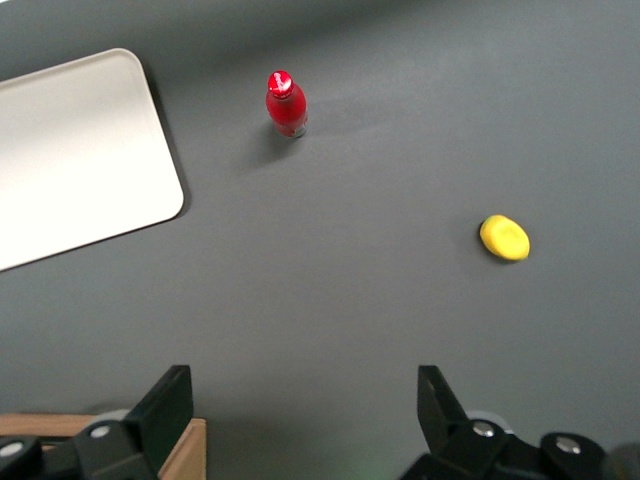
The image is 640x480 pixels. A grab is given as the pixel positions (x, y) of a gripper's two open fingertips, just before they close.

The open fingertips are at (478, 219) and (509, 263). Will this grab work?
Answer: Yes

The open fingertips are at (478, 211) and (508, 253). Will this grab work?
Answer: No

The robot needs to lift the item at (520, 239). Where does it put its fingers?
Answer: [[481, 255], [512, 217]]

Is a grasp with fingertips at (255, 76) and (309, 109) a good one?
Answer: Yes

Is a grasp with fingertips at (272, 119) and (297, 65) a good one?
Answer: Yes

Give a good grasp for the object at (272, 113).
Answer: [[263, 101], [307, 90]]

